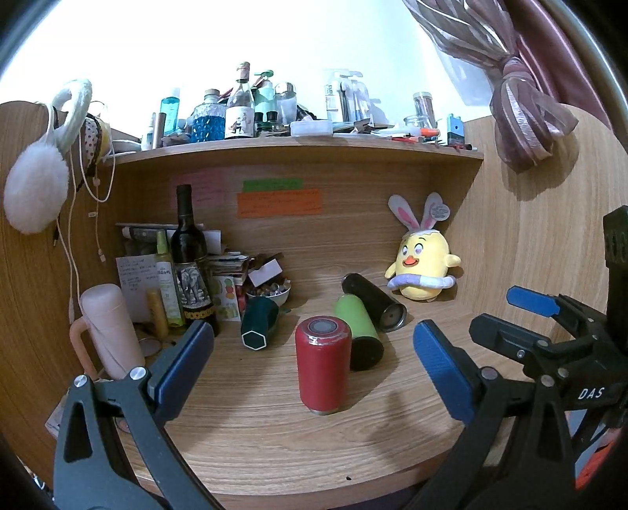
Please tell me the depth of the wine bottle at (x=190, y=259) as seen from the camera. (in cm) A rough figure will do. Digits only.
38
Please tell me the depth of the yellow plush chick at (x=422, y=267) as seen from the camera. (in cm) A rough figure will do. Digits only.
53
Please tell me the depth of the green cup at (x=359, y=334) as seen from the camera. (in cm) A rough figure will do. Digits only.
34
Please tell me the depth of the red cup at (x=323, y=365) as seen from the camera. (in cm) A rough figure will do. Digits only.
23
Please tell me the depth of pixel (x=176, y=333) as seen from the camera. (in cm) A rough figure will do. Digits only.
43
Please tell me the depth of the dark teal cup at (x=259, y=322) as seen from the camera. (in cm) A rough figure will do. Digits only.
40
